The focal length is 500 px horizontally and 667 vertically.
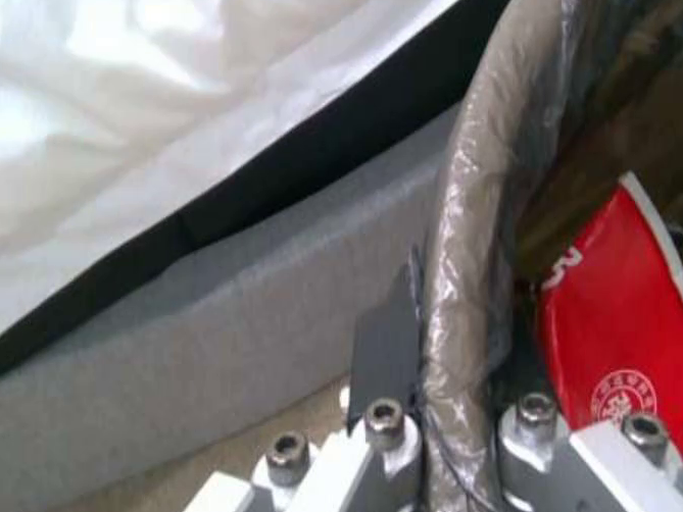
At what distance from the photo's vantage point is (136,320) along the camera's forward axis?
1.536 feet

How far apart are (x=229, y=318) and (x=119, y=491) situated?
217 millimetres

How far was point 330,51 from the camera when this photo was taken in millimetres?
359

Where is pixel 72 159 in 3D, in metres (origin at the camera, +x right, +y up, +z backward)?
(-0.163, 0.044, -0.320)

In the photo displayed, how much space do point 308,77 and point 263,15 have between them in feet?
0.17

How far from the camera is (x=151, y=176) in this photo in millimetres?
356

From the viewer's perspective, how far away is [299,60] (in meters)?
0.35

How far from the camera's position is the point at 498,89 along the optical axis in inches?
4.46

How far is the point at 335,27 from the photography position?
35.1cm

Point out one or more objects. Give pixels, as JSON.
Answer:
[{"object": "red-white carton", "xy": [630, 337]}]

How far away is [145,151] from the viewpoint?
34.1 centimetres

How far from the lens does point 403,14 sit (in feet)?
1.19

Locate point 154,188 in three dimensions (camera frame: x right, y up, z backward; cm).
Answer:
(-13.0, 3.6, -36.4)

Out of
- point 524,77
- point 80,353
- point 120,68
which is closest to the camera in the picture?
point 524,77

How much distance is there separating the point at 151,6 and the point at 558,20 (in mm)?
248

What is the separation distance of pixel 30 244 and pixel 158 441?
0.26 metres

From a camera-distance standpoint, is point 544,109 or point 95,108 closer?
point 544,109

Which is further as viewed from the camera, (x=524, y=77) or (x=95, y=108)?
(x=95, y=108)
